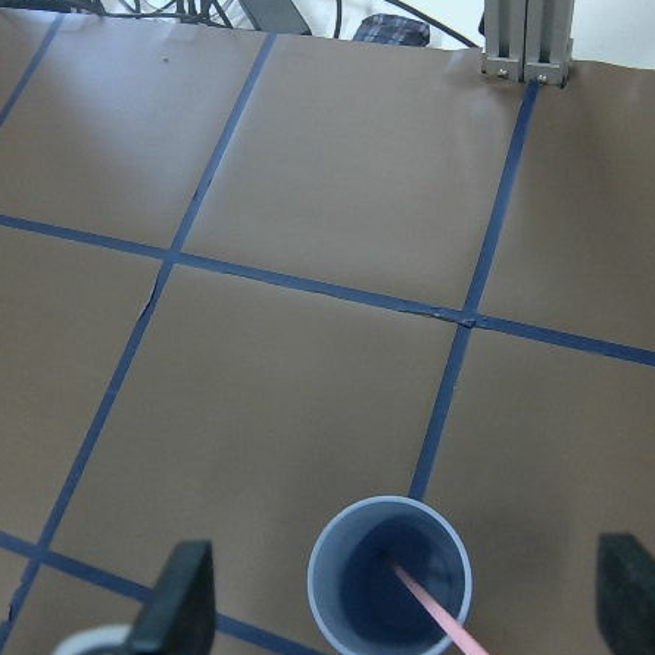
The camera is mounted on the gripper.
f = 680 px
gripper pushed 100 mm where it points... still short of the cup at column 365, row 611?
Yes
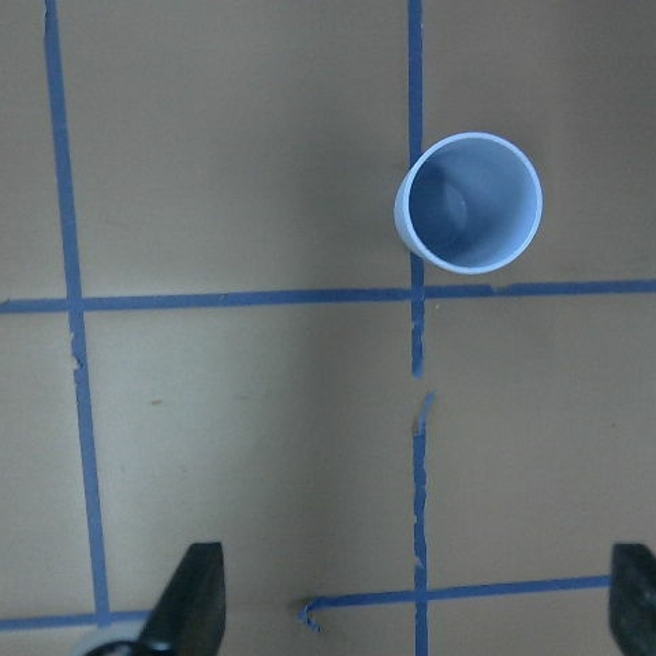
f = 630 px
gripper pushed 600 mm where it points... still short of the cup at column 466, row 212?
No
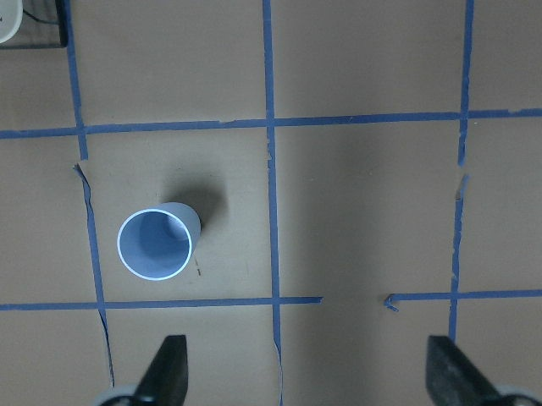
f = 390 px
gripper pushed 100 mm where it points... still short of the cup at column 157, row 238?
Yes
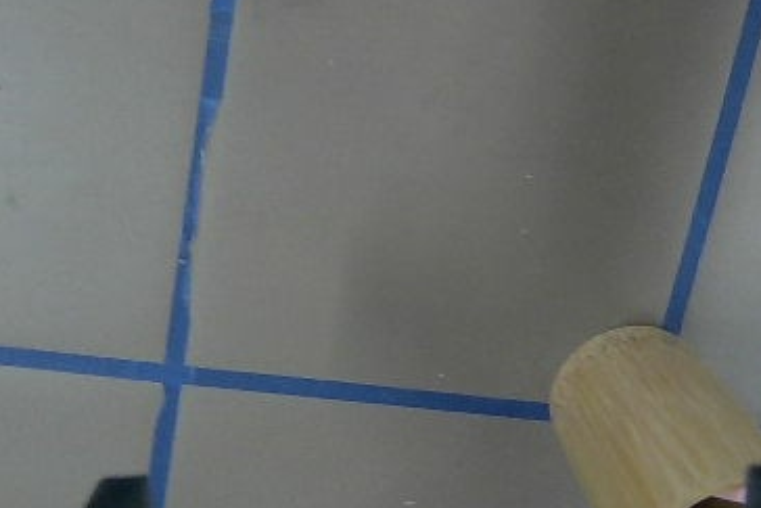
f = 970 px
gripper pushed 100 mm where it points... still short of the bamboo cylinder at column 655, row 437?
Yes
